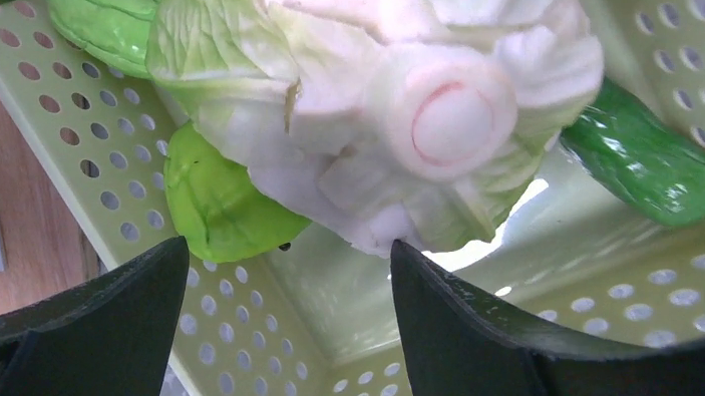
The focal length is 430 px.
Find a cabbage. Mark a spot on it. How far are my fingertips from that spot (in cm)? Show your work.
Where the fingertips would meet: at (288, 249), depth ≈ 14.9 cm
Cabbage: at (386, 82), depth ≈ 10.3 cm
Ahead = object depth - fingertip depth = 10.3 - 14.9 = -4.6 cm
Right of the fingertips ≈ 2.5 cm
Down from the fingertips ≈ -4.5 cm
Straight-line distance = √(ahead² + right² + down²) = √((-4.6)² + 2.5² + (-4.5)²) = 6.9 cm
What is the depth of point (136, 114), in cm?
20.6
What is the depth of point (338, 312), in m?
0.234
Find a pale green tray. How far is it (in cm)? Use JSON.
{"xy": [288, 330], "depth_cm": 23.0}
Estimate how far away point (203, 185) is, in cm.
16.3
